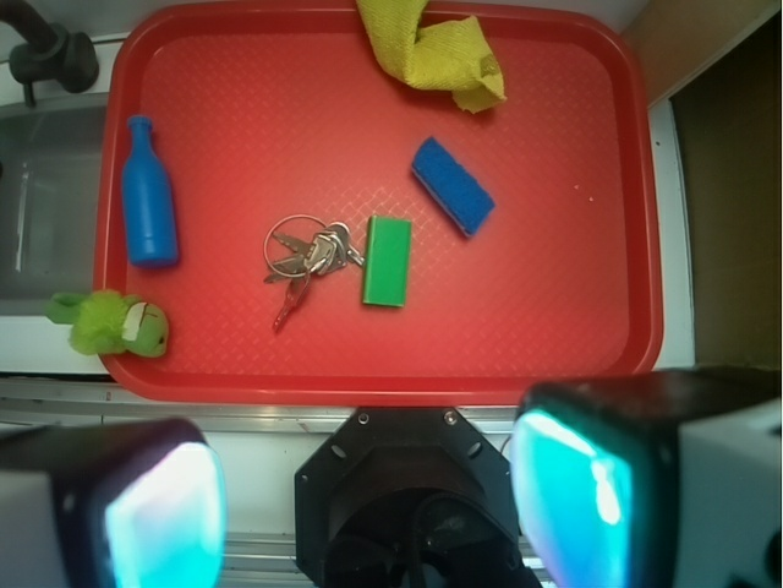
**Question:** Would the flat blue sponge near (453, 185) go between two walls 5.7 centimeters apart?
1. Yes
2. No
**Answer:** 1. Yes

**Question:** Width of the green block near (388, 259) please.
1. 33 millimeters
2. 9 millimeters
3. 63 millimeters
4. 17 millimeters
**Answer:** 1. 33 millimeters

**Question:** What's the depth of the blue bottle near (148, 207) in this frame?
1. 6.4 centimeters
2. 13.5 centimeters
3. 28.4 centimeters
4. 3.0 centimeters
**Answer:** 3. 28.4 centimeters

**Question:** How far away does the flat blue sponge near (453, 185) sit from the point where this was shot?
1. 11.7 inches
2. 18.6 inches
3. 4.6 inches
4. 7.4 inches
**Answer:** 1. 11.7 inches

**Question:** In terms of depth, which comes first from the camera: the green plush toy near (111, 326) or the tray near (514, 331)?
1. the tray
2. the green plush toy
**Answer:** 2. the green plush toy

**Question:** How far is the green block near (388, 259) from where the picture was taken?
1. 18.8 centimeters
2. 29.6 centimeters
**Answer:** 2. 29.6 centimeters

